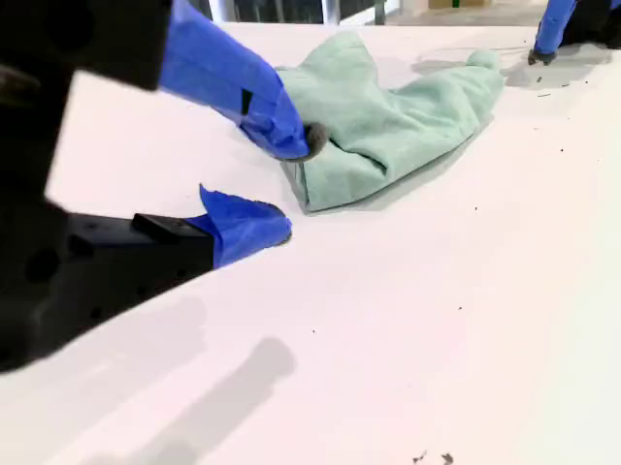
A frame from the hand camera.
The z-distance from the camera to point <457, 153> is 274 mm.
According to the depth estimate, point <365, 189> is 228 mm from the camera.
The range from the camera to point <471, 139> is 290 mm.
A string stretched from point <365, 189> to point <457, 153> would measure 84 mm.
